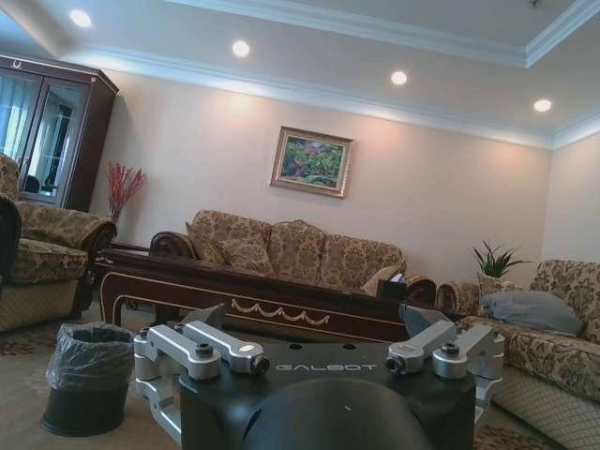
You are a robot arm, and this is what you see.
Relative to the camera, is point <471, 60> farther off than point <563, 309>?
yes
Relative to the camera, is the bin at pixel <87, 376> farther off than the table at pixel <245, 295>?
no
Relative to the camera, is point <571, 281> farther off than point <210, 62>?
no
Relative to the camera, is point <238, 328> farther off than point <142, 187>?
no
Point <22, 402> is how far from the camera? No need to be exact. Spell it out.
four feet
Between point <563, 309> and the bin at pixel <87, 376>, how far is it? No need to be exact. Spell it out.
eight feet
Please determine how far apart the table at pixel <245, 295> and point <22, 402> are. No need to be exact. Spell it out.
three feet
